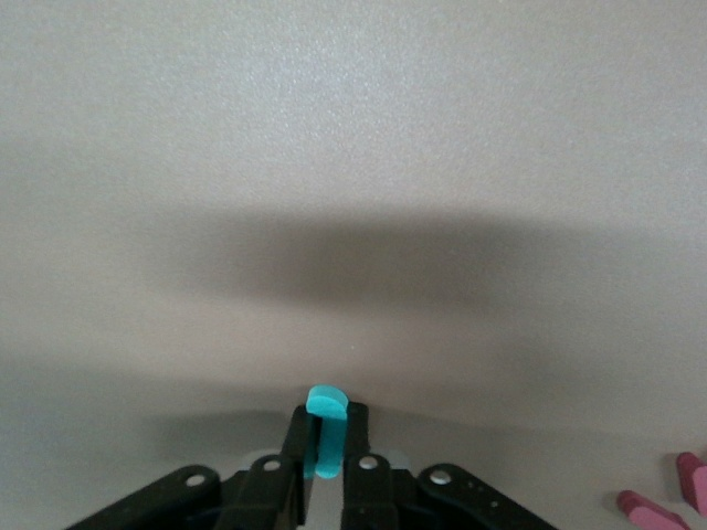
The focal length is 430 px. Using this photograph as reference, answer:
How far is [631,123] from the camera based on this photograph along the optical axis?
12.9 centimetres

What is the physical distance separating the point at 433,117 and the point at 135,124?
9.3 cm

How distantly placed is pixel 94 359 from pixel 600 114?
0.188 meters

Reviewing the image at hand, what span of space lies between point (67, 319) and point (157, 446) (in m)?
0.057

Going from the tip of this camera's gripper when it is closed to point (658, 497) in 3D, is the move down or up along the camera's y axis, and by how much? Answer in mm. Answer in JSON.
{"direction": "down", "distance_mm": 23}

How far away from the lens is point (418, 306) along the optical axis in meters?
0.145

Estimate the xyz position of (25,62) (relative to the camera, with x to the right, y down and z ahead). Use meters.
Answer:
(-0.102, -0.064, 0.131)

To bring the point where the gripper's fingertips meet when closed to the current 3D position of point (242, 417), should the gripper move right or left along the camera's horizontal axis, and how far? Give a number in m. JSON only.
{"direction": "left", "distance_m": 0.032}

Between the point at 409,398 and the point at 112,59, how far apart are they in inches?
5.76

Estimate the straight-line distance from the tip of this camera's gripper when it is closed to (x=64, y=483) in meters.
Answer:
0.106

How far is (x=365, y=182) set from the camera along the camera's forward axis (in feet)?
0.446

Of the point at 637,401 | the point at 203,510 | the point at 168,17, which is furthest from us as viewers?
the point at 637,401

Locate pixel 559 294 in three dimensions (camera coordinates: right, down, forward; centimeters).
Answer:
(6.8, 0.8, 14.2)

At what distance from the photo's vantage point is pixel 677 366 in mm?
147

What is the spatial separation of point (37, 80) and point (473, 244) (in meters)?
0.146

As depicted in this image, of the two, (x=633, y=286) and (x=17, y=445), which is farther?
(x=17, y=445)

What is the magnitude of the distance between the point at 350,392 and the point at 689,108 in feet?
0.459

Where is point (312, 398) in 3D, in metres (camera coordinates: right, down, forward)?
(-0.015, 0.044, 0.147)

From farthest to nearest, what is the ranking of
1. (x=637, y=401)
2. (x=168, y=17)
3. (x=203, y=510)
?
(x=637, y=401), (x=168, y=17), (x=203, y=510)

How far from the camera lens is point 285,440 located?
136mm

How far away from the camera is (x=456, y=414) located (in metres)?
0.154

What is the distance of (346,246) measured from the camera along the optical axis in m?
0.141

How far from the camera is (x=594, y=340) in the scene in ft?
0.477

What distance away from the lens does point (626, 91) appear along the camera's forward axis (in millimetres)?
127

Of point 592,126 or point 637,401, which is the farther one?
point 637,401

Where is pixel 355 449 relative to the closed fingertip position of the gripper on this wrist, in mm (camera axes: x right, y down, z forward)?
(10, -8, -36)
